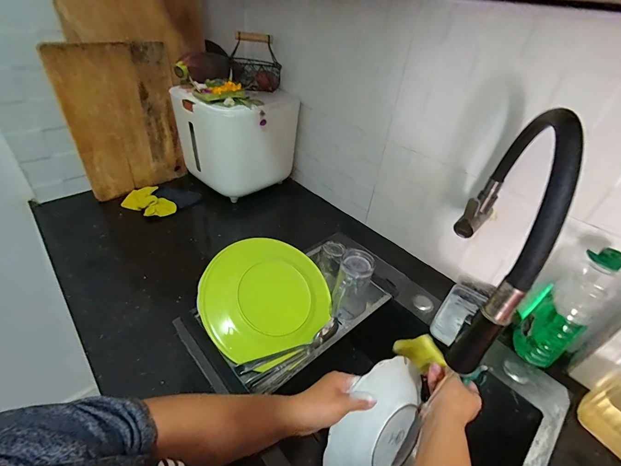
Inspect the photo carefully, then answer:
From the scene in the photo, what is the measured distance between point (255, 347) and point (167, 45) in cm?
75.9

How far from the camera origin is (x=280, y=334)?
53.5 cm

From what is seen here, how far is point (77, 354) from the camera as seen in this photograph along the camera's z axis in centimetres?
107.3

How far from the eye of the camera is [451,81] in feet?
1.82

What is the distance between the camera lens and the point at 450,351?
35.5 centimetres

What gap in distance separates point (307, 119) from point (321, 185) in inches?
7.12

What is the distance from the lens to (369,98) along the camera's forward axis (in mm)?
698

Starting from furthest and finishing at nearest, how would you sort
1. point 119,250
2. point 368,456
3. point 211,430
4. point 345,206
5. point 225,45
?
1. point 225,45
2. point 345,206
3. point 119,250
4. point 368,456
5. point 211,430

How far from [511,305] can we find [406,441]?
303 mm

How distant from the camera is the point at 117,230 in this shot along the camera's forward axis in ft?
2.36

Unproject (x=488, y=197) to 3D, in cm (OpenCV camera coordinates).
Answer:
(30.3, -6.1, 52.5)

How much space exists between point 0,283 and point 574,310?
1293 millimetres

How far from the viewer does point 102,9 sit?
65.1 cm

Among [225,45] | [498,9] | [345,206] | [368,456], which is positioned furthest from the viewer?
[225,45]

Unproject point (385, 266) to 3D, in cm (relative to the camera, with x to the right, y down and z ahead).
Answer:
(16.2, 7.3, 66.5)

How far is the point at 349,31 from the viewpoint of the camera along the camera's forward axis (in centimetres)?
66.0

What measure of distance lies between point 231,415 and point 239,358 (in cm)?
14.2

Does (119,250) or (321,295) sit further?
(119,250)

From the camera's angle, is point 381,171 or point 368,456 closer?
point 368,456

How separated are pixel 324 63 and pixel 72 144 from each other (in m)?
0.64

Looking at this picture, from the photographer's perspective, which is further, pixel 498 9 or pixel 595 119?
pixel 498 9

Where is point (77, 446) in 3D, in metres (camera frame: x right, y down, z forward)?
(-0.176, 0.161, 0.232)

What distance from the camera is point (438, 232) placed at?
66.0 centimetres
